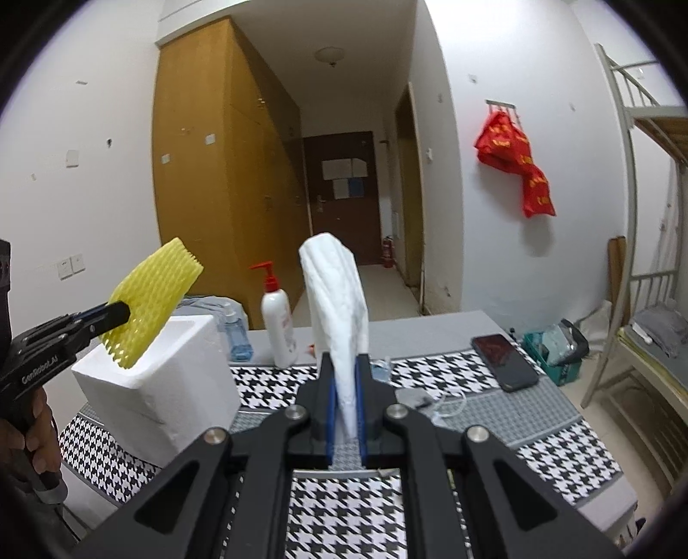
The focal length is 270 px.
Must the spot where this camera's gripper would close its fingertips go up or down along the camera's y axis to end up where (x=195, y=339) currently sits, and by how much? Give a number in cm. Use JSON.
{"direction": "down", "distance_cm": 2.2}

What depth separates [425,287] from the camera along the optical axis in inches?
86.81

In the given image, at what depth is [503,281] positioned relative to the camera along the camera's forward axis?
1.340m

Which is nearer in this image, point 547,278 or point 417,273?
point 547,278

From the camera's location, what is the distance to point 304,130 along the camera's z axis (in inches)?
133.68

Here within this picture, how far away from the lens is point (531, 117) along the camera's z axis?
98.6 cm

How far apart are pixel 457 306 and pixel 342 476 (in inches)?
54.64

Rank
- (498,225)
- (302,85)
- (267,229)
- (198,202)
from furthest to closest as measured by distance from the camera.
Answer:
(302,85) → (267,229) → (198,202) → (498,225)

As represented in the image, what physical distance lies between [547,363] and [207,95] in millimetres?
2617

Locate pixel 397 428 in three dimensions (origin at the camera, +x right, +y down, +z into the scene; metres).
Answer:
(0.015, 0.039, 0.068)

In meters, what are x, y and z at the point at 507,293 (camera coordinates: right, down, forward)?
(0.975, 0.001, 1.362)

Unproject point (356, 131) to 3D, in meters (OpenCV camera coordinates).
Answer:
(0.173, -2.384, 3.370)

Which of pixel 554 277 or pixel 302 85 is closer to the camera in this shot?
pixel 554 277

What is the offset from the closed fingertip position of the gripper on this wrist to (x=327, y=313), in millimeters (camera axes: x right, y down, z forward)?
(-8, -28, -16)

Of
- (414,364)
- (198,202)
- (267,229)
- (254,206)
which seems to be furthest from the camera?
(267,229)

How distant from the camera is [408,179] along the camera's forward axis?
2586 mm

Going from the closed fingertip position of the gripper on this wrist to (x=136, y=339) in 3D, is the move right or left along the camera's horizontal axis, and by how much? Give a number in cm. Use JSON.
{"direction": "left", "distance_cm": 16.6}

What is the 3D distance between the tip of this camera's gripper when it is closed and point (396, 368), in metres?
0.350

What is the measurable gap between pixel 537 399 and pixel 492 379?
0.294ft

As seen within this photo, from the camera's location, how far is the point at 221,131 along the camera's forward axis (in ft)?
3.955

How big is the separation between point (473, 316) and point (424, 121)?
1.637 m

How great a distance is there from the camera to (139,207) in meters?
1.198

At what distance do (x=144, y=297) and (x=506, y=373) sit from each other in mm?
492

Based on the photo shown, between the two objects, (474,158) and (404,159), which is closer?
(474,158)

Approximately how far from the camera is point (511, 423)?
28.2cm

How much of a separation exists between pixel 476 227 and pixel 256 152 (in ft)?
5.405

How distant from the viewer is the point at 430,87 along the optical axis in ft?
4.147
